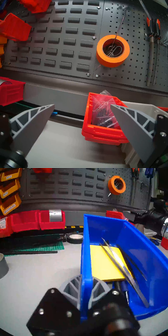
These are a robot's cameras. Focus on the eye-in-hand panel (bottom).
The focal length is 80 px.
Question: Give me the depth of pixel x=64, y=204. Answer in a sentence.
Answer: Pixel x=64, y=204 has a depth from the camera of 47.0 cm.

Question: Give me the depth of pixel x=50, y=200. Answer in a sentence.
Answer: Pixel x=50, y=200 has a depth from the camera of 41.2 cm.

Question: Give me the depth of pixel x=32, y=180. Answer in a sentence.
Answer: Pixel x=32, y=180 has a depth from the camera of 32.9 cm.

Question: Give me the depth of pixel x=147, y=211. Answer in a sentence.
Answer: Pixel x=147, y=211 has a depth from the camera of 25.6 cm.

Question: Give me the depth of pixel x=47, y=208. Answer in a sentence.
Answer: Pixel x=47, y=208 has a depth from the camera of 45.0 cm.

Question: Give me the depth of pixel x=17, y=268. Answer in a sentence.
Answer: Pixel x=17, y=268 has a depth from the camera of 24.7 cm.

